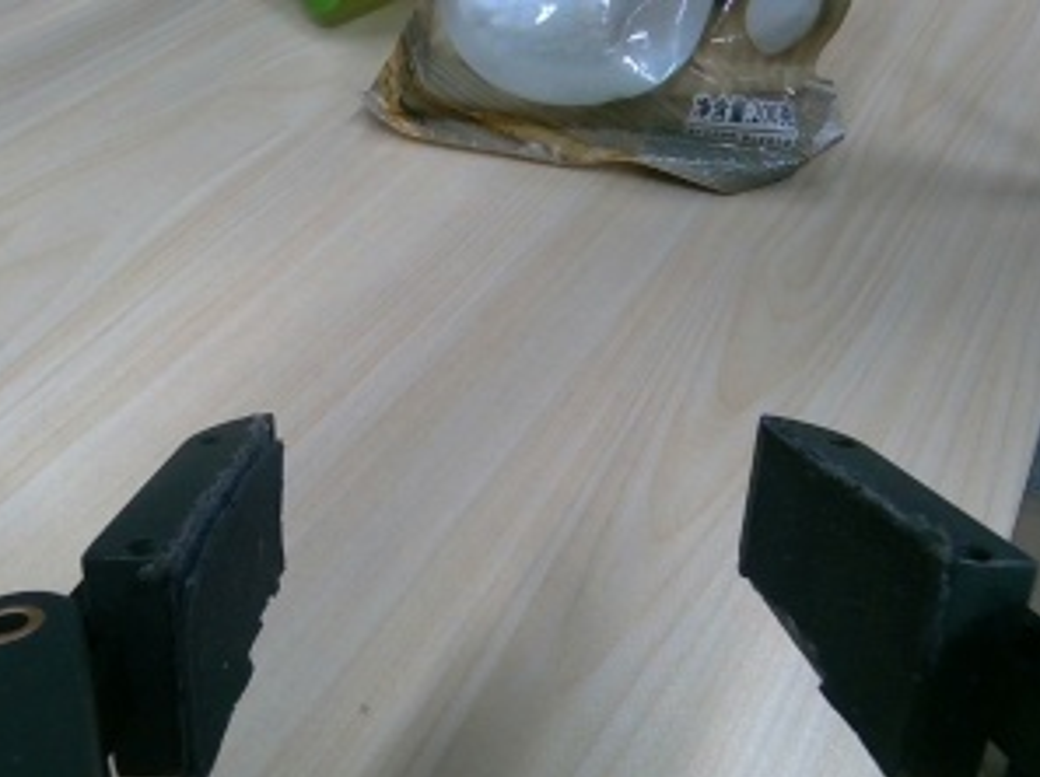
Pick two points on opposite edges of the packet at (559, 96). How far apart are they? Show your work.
Physical span ≈ 14.7 cm
Edges: (365, 96), (835, 96)
Span in pixels = 835 - 365 = 470 px
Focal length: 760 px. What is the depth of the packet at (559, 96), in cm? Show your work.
Distance from the camera = focal length × physical span / span in pixels = 760 × 14.7 / 470 = 23.8 cm
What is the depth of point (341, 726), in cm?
14.5
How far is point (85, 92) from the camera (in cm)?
24.8
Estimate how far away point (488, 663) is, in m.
0.153
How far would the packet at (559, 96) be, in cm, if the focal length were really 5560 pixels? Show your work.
Distance from the camera = focal length × physical span / span in pixels = 5560 × 14.7 / 470 = 173.9 cm
